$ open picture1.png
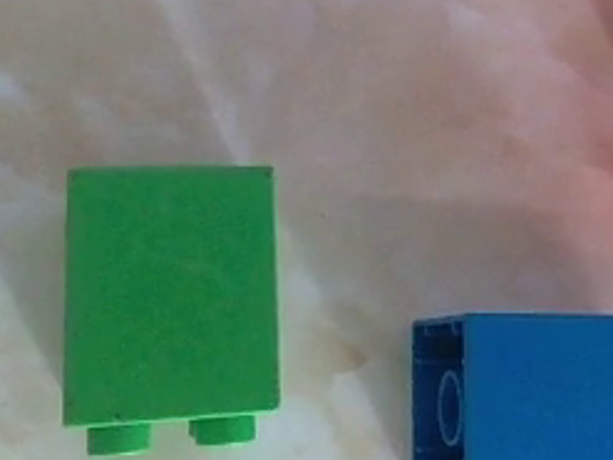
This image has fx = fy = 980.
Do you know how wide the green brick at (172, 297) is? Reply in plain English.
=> The span of the green brick at (172, 297) from edge to edge is 3.1 centimetres.
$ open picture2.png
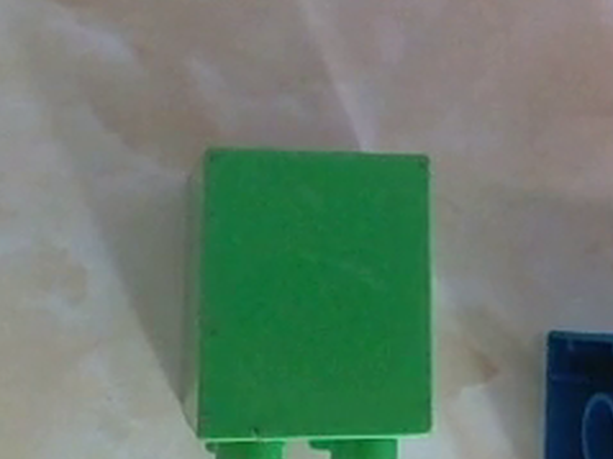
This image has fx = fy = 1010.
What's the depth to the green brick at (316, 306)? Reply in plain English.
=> The green brick at (316, 306) has a depth from the camera of 13.5 centimetres.
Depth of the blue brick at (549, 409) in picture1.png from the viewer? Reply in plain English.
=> Relative to the camera, the blue brick at (549, 409) in picture1.png sits at a depth of 16.2 centimetres.
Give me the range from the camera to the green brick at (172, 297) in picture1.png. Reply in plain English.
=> The camera's distance to the green brick at (172, 297) in picture1.png comes out to 14.8 centimetres.
